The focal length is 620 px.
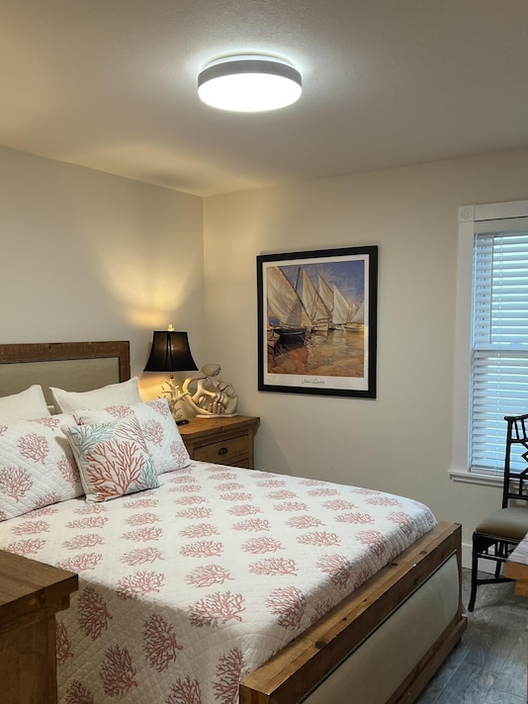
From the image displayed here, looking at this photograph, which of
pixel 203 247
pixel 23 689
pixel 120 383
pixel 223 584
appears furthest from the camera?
pixel 203 247

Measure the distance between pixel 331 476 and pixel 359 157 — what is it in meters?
2.10

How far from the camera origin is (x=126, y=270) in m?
4.19

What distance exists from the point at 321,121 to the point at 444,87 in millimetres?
623

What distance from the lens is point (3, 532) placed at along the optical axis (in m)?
2.39

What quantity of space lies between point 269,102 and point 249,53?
0.24 meters

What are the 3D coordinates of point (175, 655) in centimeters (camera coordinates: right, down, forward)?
(-26, 90, 181)

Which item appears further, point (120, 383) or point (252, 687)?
point (120, 383)

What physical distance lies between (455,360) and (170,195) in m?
2.31

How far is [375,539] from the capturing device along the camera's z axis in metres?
2.42

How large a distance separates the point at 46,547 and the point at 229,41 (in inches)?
75.8

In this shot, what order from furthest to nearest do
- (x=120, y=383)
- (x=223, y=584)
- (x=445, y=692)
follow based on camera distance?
(x=120, y=383) → (x=445, y=692) → (x=223, y=584)

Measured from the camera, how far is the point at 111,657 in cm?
194

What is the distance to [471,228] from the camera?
3.72m

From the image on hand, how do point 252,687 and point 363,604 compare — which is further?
point 363,604

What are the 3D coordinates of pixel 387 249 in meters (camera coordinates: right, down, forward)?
(0.79, -0.66, 4.04)

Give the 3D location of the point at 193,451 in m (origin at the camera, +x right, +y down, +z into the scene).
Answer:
(-0.45, 0.64, 3.97)

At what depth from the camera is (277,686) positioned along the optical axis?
1641 millimetres

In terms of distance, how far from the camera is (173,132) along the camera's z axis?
3213 millimetres

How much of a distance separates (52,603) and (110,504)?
1.69m

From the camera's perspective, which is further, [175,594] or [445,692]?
[445,692]

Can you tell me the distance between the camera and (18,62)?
2363 mm

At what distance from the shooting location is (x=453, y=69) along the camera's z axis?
8.11 feet
